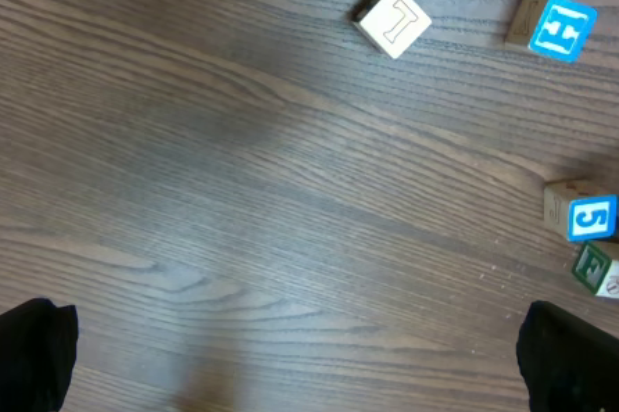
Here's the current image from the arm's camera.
From the image, the width of the white cube at column 393, row 21 is estimated at 1.2 inches.
In camera coordinates, the bright blue printed cube at column 553, row 21 has a depth of 9.9 inches.
Relative to the camera, the white cube at column 393, row 21 sits at a depth of 10.0 inches.
From the bright blue printed cube at column 553, row 21 to the white cube at column 393, row 21 it is 3.5 inches.
